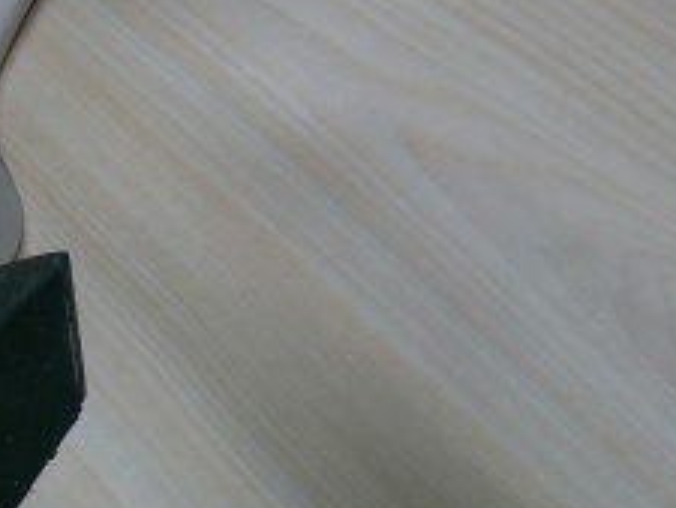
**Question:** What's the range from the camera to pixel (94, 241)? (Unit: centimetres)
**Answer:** 20.0

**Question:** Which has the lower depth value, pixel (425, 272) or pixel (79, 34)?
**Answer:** pixel (425, 272)

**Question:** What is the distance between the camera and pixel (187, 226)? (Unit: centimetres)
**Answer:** 20.0

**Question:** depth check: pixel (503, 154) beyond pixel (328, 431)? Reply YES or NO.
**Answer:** YES

